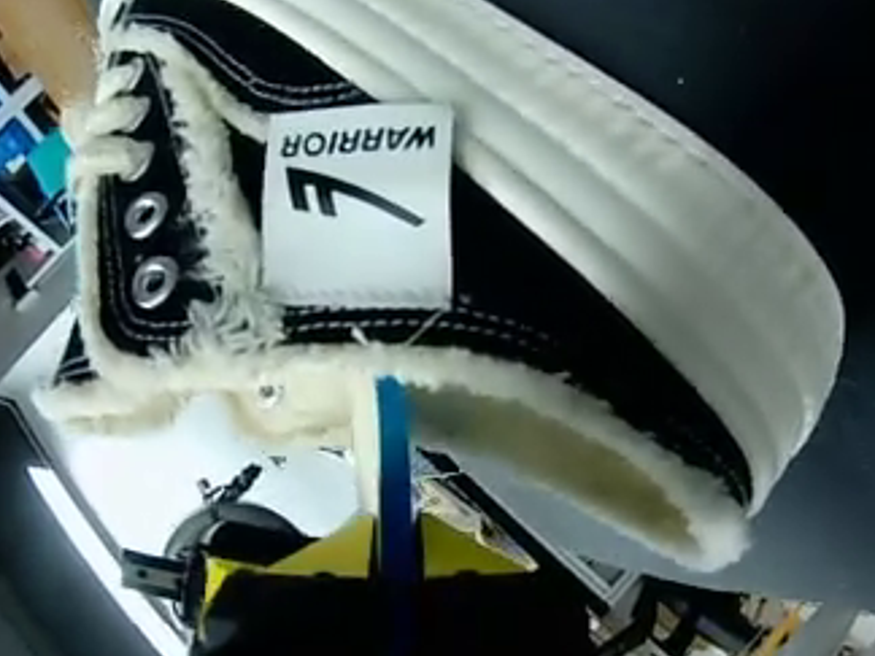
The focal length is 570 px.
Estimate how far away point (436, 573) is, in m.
0.082
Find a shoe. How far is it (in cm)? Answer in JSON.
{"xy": [625, 330], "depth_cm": 8.2}
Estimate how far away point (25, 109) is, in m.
2.359
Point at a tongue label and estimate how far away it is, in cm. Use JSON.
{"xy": [355, 187], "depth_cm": 9.5}
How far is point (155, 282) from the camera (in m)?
0.105
